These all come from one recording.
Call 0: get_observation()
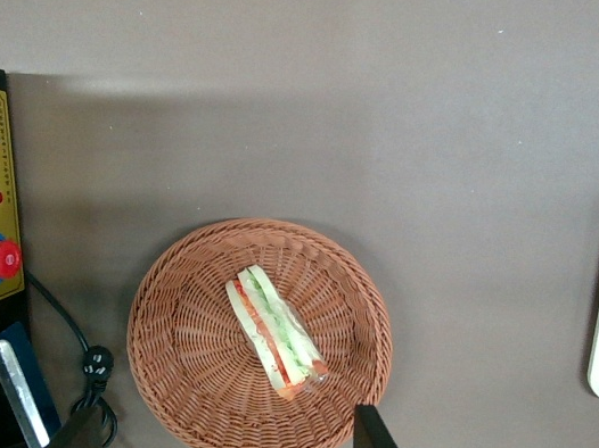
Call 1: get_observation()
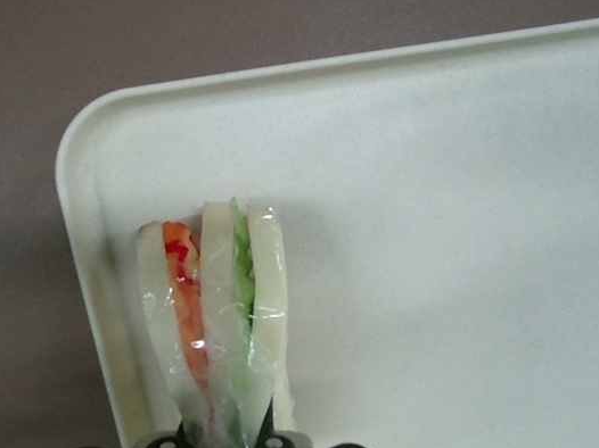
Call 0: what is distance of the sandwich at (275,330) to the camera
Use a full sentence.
From the lens, the sandwich at (275,330) is about 43.4 cm away.
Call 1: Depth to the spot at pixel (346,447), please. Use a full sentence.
The spot at pixel (346,447) has a depth from the camera of 10.8 cm.
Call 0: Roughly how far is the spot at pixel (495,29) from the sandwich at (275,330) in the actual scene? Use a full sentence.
A string stretched from the spot at pixel (495,29) to the sandwich at (275,330) would measure 39.7 cm.
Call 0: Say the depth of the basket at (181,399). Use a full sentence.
The camera sees the basket at (181,399) at a depth of 51.6 cm.
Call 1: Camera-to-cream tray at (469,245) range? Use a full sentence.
From the look of it, the cream tray at (469,245) is 20.3 cm from the camera.
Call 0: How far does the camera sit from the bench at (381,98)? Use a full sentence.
Measured from the camera, the bench at (381,98) is 49.6 cm away.
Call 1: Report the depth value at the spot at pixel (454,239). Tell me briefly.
The spot at pixel (454,239) sits 20.2 cm from the camera.
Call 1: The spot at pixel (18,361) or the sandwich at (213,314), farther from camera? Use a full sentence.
Checking the spot at pixel (18,361) against the sandwich at (213,314), the farther from the camera turns out to be the spot at pixel (18,361).
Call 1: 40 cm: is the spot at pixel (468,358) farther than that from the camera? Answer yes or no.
No.
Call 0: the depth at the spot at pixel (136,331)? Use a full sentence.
The image puts the spot at pixel (136,331) at a depth of 48.1 cm.
